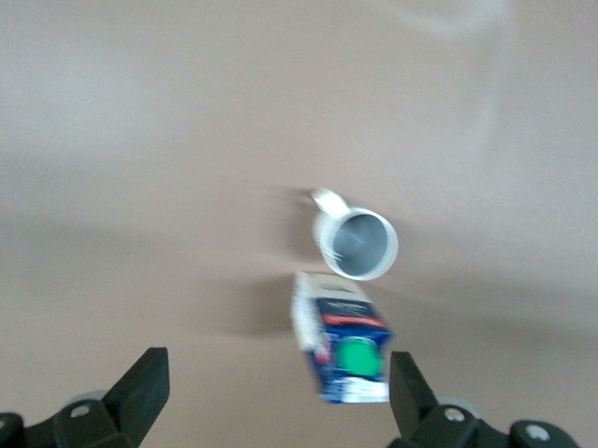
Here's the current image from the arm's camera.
**Question:** is the point at column 48, row 164 behind the point at column 276, row 419 depth-wise
**Answer:** no

**Question:** Please determine how far apart the point at column 367, row 332 and the point at column 470, row 131 are. Report lengths in cm.
**Answer:** 33.7

**Question:** In this image, which is closer: the milk or the point at column 130, row 343? It may not be in the frame, in which case answer 'can't see it'.
**Answer:** milk

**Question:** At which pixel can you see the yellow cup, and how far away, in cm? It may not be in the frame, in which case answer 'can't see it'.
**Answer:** can't see it

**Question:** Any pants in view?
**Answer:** no

**Question:** Locate the cup and estimate the distance from the camera (cm). It may not be in the frame, in which case answer 'can't see it'.
**Answer:** column 357, row 243, 52.8cm

